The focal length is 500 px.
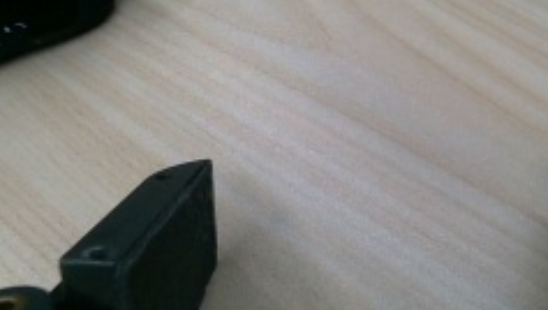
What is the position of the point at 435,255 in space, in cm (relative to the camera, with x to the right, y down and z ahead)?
(3.4, 2.1, 10.1)

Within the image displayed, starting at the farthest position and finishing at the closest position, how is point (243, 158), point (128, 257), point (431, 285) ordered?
point (243, 158) → point (431, 285) → point (128, 257)

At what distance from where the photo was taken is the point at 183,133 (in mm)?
124

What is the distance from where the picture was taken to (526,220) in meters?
0.102

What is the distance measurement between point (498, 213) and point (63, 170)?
9.9 centimetres

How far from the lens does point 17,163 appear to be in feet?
0.412

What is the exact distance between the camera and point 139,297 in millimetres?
66

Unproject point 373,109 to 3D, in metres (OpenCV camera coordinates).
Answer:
(0.025, -0.011, 0.121)

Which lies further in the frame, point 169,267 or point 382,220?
point 382,220

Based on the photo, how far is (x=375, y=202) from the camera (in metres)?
0.109

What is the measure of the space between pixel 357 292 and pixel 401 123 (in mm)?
42

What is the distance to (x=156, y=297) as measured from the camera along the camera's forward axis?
0.070m

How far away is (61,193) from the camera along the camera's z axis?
120 millimetres

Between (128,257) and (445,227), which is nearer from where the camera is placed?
(128,257)

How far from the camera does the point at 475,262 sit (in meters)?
0.099

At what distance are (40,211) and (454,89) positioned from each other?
100mm

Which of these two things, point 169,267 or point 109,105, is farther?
point 109,105

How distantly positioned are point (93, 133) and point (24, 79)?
1.06 inches

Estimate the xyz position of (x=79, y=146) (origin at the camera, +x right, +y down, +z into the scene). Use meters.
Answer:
(-0.045, -0.002, 0.126)

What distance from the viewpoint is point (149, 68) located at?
0.445 ft

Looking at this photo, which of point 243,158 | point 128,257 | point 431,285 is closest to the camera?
point 128,257
